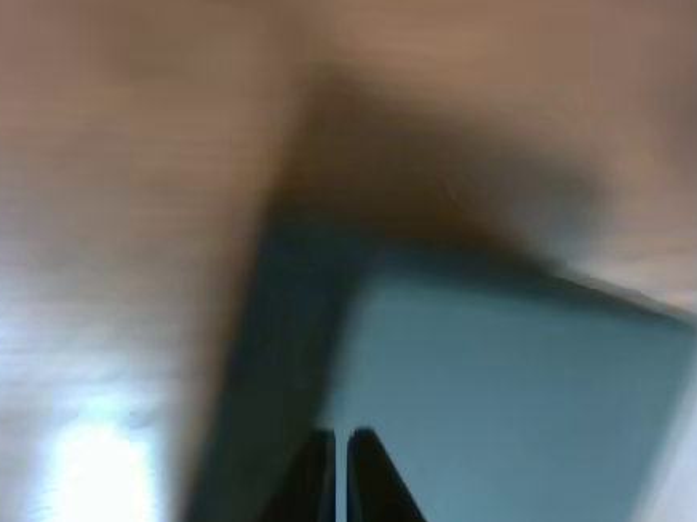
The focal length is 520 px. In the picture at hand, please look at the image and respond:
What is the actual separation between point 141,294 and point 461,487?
14.0cm

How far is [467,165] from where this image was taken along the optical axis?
0.25 metres

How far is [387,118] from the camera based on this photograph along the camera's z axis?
22.3cm

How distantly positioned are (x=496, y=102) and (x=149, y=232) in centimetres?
16.7

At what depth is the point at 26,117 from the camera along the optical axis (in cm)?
16.1

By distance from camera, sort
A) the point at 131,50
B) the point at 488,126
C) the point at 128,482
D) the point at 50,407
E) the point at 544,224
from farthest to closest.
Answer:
the point at 544,224, the point at 488,126, the point at 128,482, the point at 50,407, the point at 131,50

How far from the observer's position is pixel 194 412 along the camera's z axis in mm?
222

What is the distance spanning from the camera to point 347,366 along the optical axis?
14.5 cm

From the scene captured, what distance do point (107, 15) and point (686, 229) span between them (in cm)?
36.8

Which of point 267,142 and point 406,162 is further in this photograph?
point 406,162

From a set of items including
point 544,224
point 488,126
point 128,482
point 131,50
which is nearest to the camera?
point 131,50

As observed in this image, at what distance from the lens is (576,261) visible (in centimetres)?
31.2

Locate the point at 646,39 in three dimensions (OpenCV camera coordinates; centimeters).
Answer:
(16.0, -11.9, 28.1)

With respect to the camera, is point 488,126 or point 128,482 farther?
point 488,126

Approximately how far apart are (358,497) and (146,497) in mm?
196

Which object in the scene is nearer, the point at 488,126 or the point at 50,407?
the point at 50,407

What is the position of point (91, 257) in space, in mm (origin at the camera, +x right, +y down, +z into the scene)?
(-92, -1, 184)

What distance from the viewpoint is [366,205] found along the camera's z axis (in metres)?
0.23

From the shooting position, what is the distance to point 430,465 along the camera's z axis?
0.584 feet

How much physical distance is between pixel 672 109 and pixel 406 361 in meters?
0.26

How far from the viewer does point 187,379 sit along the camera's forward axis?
21.6 cm

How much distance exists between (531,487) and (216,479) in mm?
140

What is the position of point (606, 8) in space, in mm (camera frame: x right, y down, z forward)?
(129, -126, 261)
